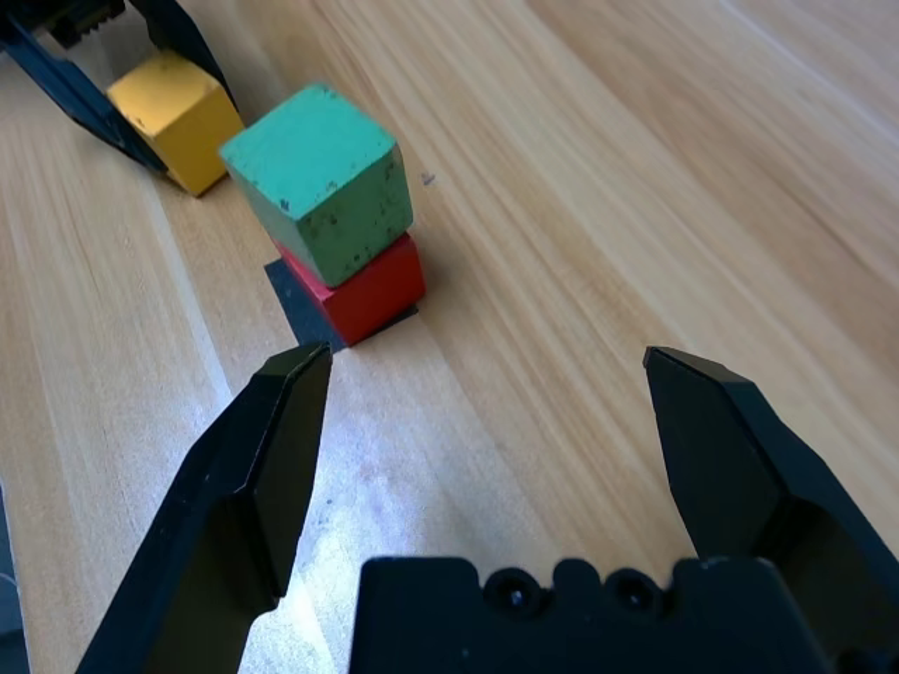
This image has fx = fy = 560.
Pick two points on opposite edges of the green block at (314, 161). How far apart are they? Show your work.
Physical size ≈ 5.7 cm
Opposite edges: (277, 109), (379, 253)
Size in pixels = √((379 − 277)² + (253 − 109)²) = 176 px
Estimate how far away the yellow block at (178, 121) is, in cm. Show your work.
Physical size ≈ 4.0 cm
Opposite edges: (149, 145), (222, 87)
Size in pixels = √((222 − 149)² + (145 − 87)²) = 93 px
Depth = focal length × physical size / size in pixels = 560 × 4.0 / 93 = 24.1 cm
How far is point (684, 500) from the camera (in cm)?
10.7
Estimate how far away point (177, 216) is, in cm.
26.1
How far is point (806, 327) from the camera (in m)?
0.209
